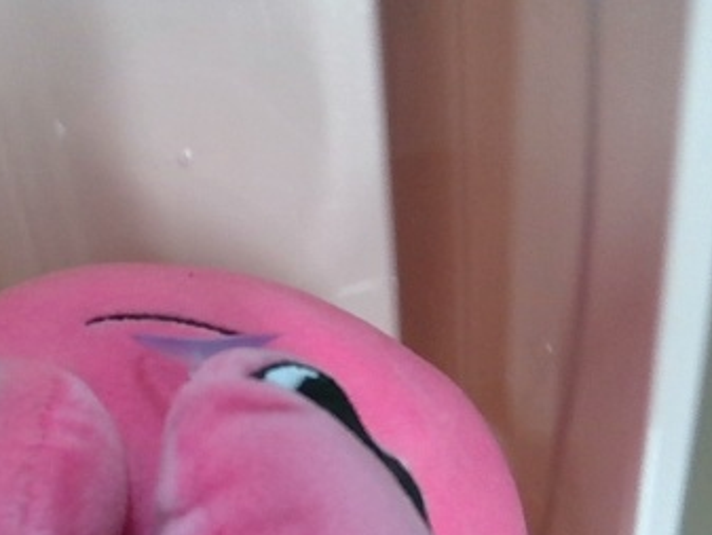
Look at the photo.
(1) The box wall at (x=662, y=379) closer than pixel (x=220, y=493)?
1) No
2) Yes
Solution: 1
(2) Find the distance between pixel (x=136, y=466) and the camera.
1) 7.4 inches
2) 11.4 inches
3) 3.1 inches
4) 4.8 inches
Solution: 4
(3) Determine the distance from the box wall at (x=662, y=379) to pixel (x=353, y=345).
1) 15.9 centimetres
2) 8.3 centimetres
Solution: 2
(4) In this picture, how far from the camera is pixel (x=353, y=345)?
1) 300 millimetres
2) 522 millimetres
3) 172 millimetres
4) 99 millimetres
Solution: 3
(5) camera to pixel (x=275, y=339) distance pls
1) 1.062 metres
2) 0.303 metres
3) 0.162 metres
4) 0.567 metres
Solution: 3
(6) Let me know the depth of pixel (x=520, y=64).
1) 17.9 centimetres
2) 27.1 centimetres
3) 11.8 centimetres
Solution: 2
